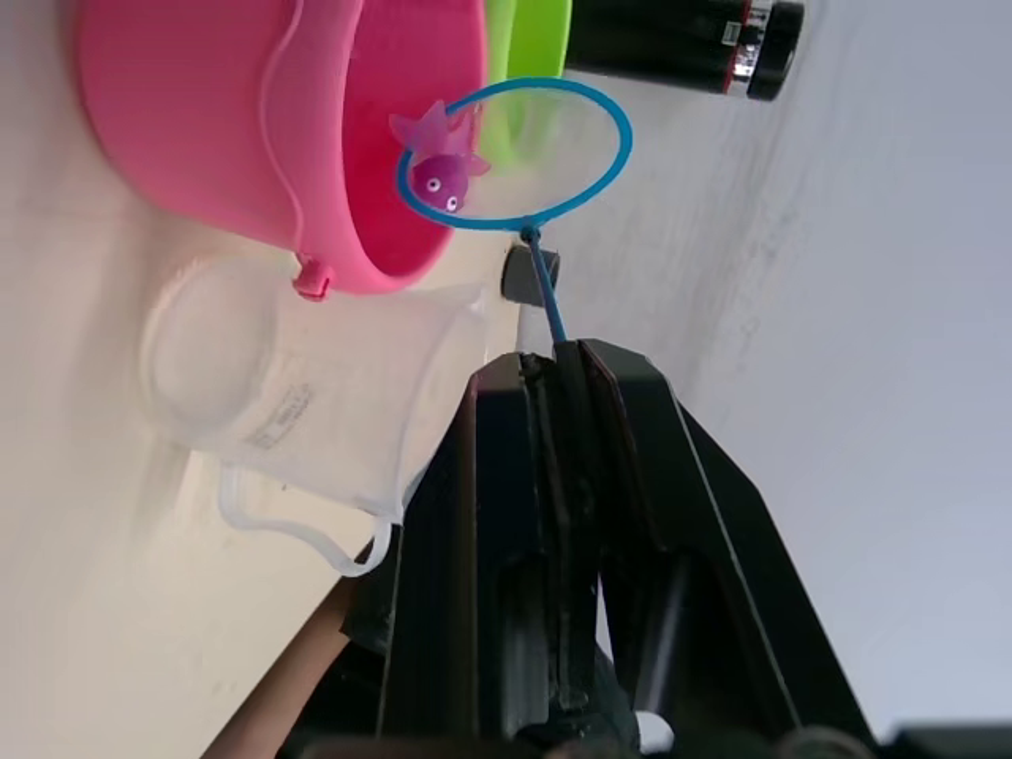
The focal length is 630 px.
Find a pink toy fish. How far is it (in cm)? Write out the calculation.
Pixel: (437, 138)
Endpoints: (431, 108), (462, 206)
Apparent size = √((462 - 431)² + (206 - 108)²) = 103 px
True size ≈ 3.2 cm
Distance from the camera = focal length × true size / apparent size = 630 × 3.2 / 103 = 19.6 cm
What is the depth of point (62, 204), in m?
0.192
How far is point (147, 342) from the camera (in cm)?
24.0
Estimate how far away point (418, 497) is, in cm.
6.7
